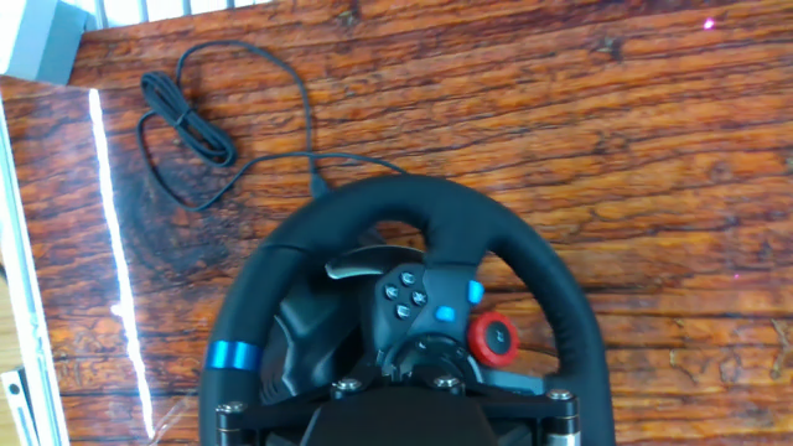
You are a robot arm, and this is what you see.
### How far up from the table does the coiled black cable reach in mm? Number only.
23

